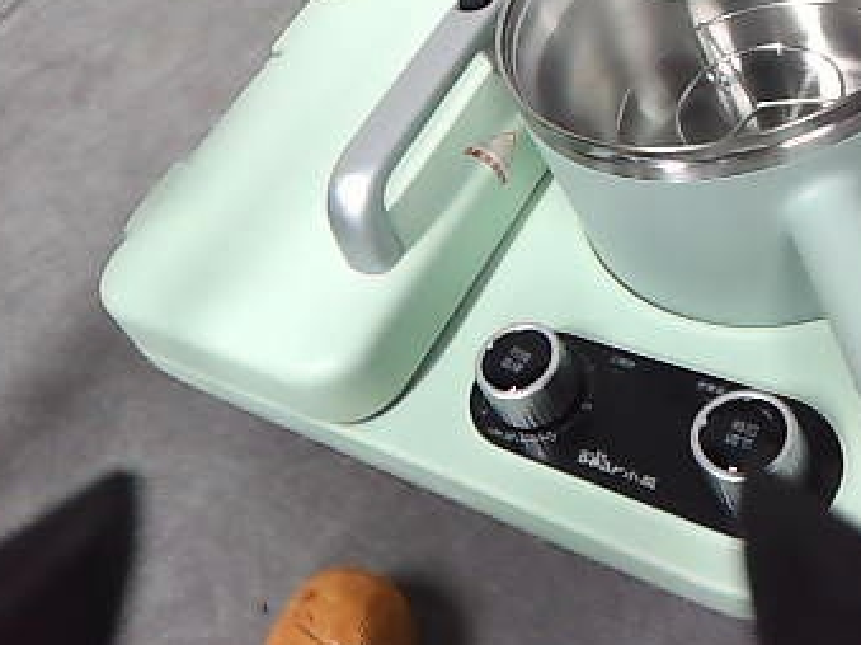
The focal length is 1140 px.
**Question:** Suppose a robot labels objects in order along a horizontal pass, and the dial at <527, 372> gets a later label than the mint-green griddle at <234, 288>. Did it start at the right or left? Answer in JSON.
**Answer:** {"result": "left"}

**Question:** Treating the picture as a map oriented with north at the top, which is further south: the lid at <702, 39> or the mint-green griddle at <234, 288>? Answer in JSON.
**Answer:** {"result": "the mint-green griddle"}

**Question:** Does a band rising from the image's bottom edge touch the mint-green griddle at <234, 288> before it touches the lid at <702, 39>? Answer in JSON.
**Answer:** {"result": "yes"}

**Question:** Would turning the camera to the left make the mint-green griddle at <234, 288> drift toward the edge of the frame? Answer in JSON.
**Answer:** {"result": "no"}

**Question:** If the dial at <527, 372> slid into the lid at <702, 39>, which way would the lid at <702, 39> get knocked from the camera's view, right or left? Answer in JSON.
**Answer:** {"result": "right"}

